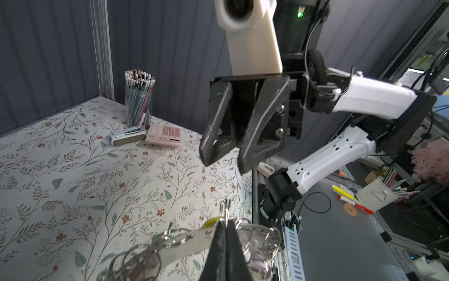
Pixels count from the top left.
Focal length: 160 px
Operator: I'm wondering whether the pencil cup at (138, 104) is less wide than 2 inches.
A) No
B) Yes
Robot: A
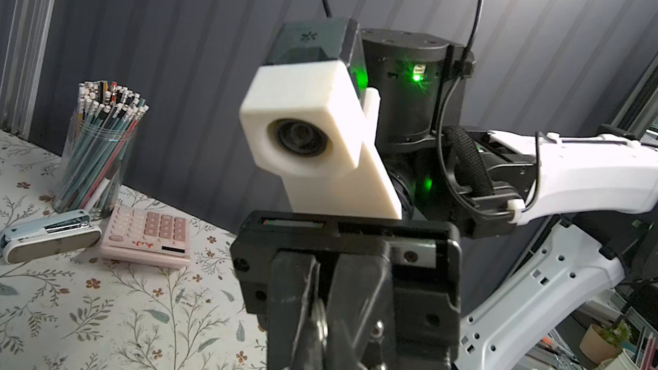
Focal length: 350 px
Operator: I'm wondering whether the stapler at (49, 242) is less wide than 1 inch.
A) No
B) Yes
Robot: A
